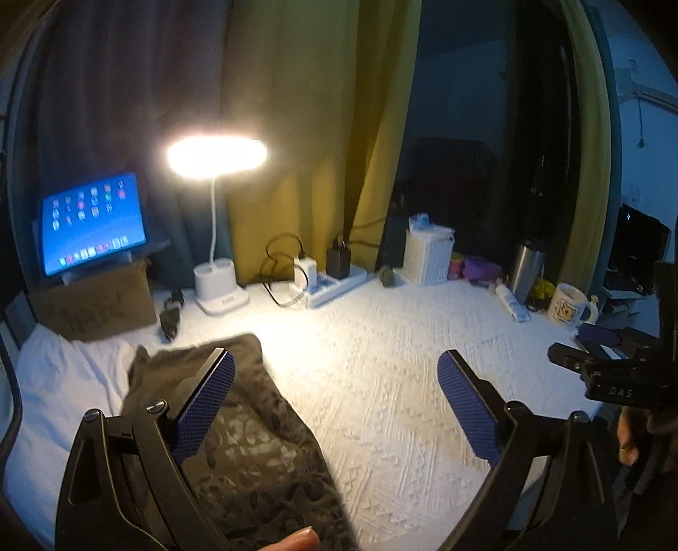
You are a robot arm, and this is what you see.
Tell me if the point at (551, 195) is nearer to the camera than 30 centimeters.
Nope.
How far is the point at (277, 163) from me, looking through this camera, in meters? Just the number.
0.453
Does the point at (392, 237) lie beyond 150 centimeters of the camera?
Nope.
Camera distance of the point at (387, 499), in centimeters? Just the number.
19.8
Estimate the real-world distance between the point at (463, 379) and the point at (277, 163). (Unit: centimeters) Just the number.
48.0
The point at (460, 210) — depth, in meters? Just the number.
0.856
